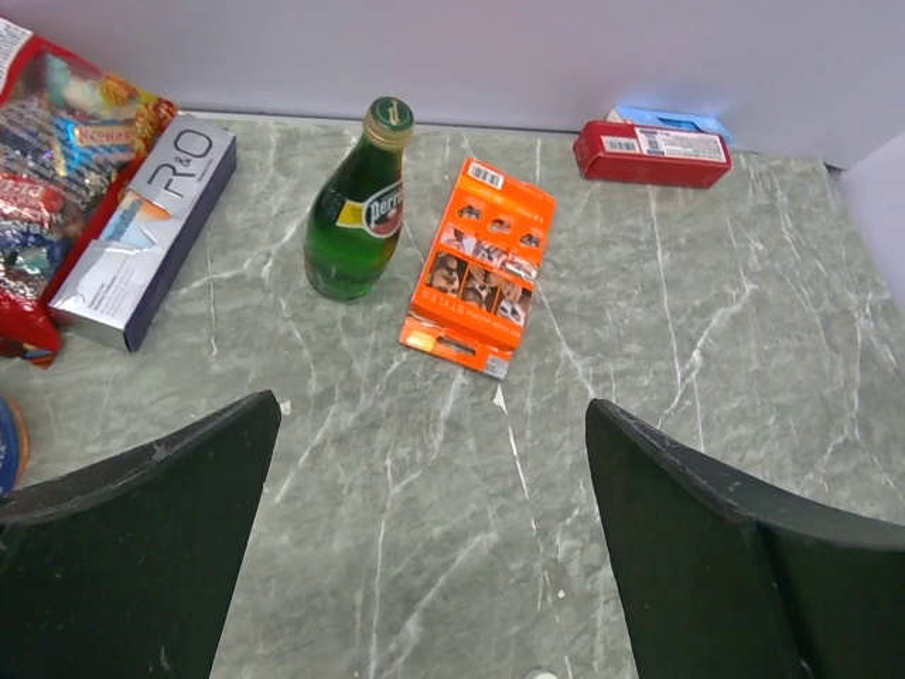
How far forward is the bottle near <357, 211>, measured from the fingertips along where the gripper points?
Roughly 21.2 cm.

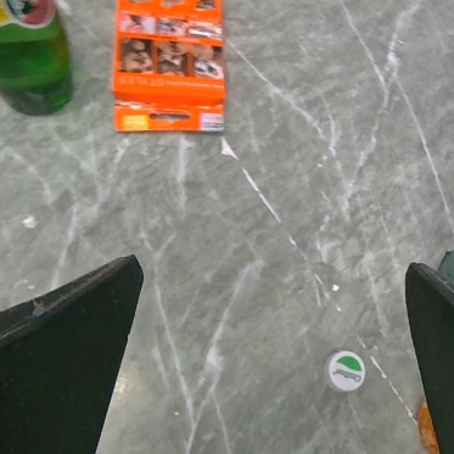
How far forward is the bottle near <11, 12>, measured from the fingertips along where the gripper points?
Roughly 22.0 cm.

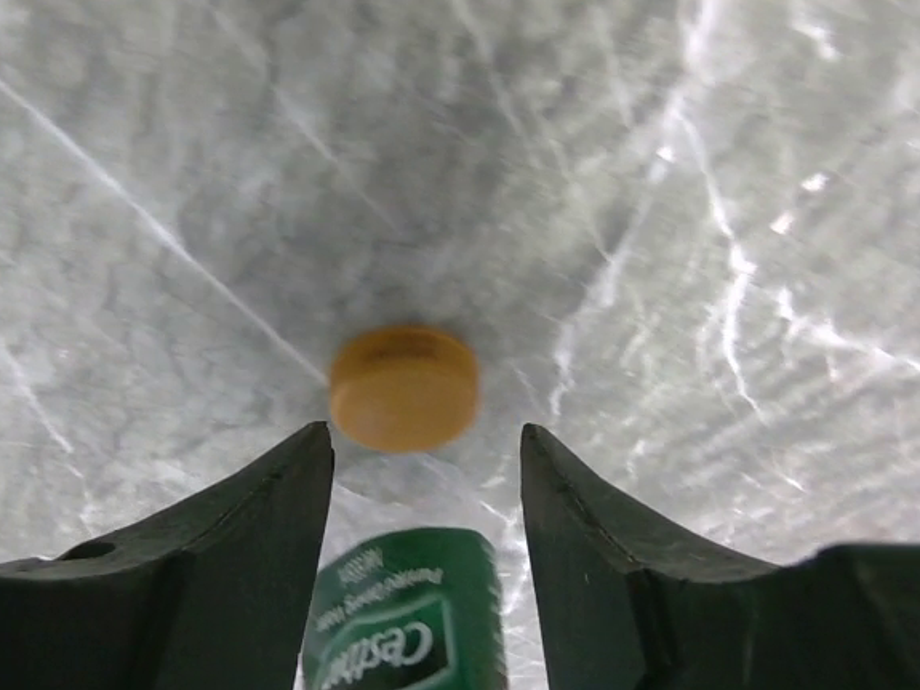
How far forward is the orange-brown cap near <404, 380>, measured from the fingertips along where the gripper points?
Roughly 1.5 cm.

